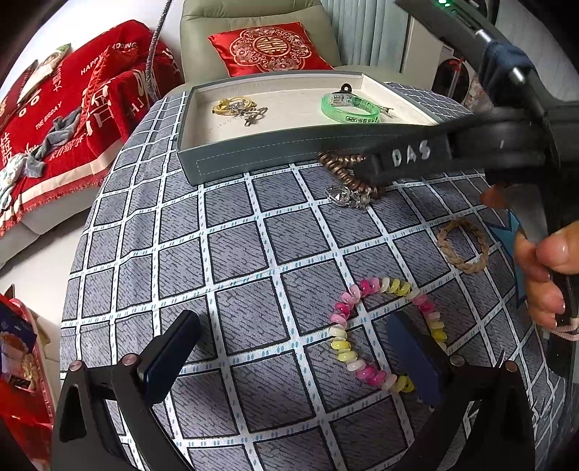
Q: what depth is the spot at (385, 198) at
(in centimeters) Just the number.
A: 16.3
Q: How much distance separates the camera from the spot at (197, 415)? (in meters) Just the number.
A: 0.084
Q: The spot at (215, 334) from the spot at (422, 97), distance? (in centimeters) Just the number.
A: 56.6
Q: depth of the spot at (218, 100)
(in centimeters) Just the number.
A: 27.4
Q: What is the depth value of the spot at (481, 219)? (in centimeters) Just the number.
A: 15.7
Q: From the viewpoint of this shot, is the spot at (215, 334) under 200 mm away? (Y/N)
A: Y.
